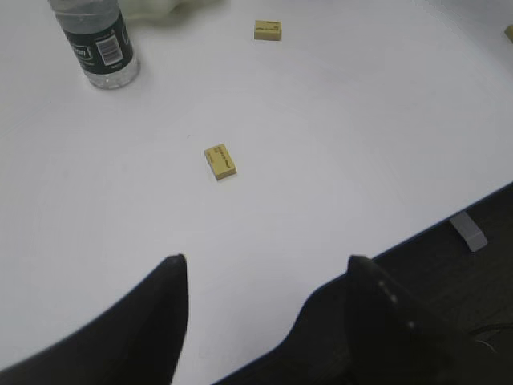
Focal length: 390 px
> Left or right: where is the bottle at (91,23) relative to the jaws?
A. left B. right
A.
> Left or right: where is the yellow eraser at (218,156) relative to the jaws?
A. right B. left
B.
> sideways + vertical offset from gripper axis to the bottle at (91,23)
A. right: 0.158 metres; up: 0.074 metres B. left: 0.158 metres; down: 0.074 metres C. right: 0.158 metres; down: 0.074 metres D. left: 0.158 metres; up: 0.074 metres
D.
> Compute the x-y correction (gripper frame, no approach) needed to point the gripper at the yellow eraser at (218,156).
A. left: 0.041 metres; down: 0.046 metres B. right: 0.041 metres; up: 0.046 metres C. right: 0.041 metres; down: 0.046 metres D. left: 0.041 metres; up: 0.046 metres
A.
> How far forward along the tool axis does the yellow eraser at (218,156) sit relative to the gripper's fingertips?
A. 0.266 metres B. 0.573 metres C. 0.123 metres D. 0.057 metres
A.
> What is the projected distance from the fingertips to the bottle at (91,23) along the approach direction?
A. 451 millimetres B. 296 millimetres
B.
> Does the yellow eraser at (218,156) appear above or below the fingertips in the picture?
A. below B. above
B.
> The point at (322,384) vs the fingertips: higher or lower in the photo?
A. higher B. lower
B.
